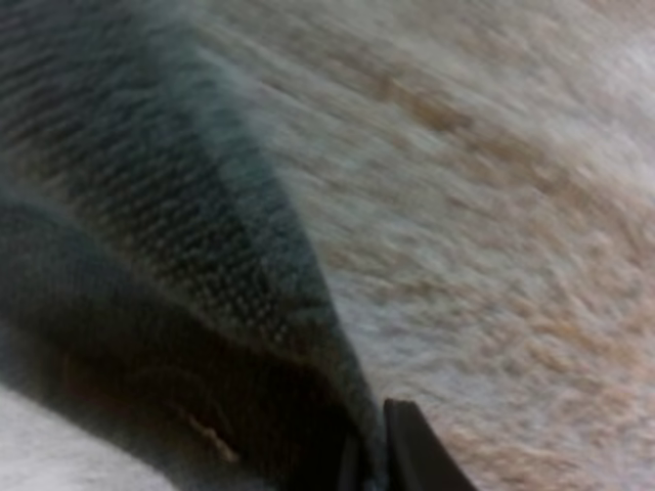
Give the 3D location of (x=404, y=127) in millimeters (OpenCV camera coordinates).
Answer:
(16, -29, 142)

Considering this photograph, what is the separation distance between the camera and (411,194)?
14.6cm

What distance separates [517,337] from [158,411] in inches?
3.46

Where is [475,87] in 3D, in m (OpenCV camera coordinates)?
(0.031, -0.038, 0.140)

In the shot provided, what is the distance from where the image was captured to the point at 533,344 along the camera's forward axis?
158 mm

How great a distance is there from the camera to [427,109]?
0.141m

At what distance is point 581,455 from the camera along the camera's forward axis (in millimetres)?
166

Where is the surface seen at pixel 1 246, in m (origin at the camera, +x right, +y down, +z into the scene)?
(-0.077, -0.002, 0.144)

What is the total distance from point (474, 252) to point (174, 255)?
7.0 cm

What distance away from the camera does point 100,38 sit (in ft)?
0.413

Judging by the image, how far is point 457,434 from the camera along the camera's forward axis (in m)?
0.163

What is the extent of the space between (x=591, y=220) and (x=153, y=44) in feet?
0.352

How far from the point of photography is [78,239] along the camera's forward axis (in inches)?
5.47

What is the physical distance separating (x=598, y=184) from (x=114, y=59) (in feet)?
0.366

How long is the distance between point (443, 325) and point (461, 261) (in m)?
0.017

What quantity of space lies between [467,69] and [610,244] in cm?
5.6

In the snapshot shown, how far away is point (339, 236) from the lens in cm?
14.8

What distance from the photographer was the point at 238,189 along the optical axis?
0.133 meters
